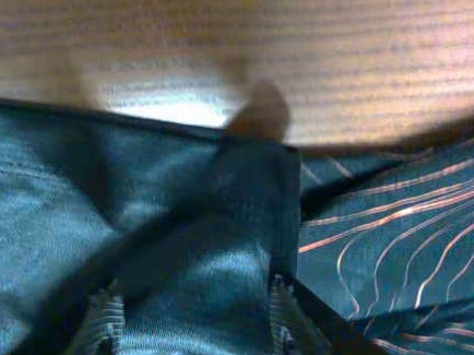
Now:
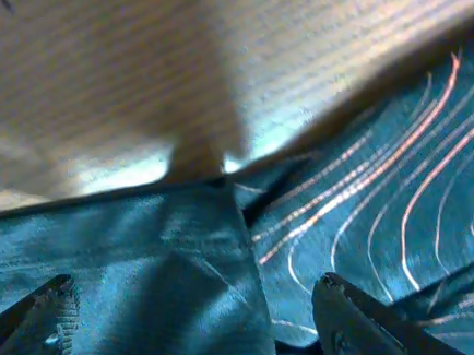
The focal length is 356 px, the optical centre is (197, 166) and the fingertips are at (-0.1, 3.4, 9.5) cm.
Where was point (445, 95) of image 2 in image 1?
out of view
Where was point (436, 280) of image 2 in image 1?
[434, 303]
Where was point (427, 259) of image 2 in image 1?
[442, 284]
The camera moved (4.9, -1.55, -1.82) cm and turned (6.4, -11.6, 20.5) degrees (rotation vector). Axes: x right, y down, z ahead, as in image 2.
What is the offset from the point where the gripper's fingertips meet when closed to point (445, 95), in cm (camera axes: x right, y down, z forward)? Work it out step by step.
Same point in image 1: out of view, so can't triangulate
Depth: about 10.6 cm
Right of the camera = (x - centre x) * depth / focal length = (445 - 197) * 10.6 / 356 = 7.4 cm
Down from the camera = (y - centre y) * depth / focal length = (95 - 166) * 10.6 / 356 = -2.1 cm
Offset = (right, down, depth) - fingertips = (7.4, -2.1, 10.6) - (-0.1, 3.4, 9.5) = (7.5, -5.5, 1.1) cm
Between the fingers? no
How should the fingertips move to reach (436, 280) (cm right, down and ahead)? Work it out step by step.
Same point in image 1: (434, 303)
Lens distortion: small
With the camera's turn undone = (434, 303) rotated by (-6.4, 11.6, -20.5) degrees = (622, 252)
Shift in x = 622 - 436 = 186 px
Pixels from centre = 622 - 197 = 425 px
Depth = (focal length * move right - pixels from centre * move ahead) / shift = (356 * 4.9 - 425 * (-1.82)) / 186 = (1744.4 - (-773.5)) / 186 = 2517.9 / 186 = 13.5 cm
Right of the camera: about 9.2 cm
Down from the camera: about 4.4 cm
Offset = (right, down, depth) - fingertips = (9.2, 4.4, 13.5) - (-0.1, 3.4, 9.5) = (9.3, 1.0, 4.0) cm
Between the fingers? no
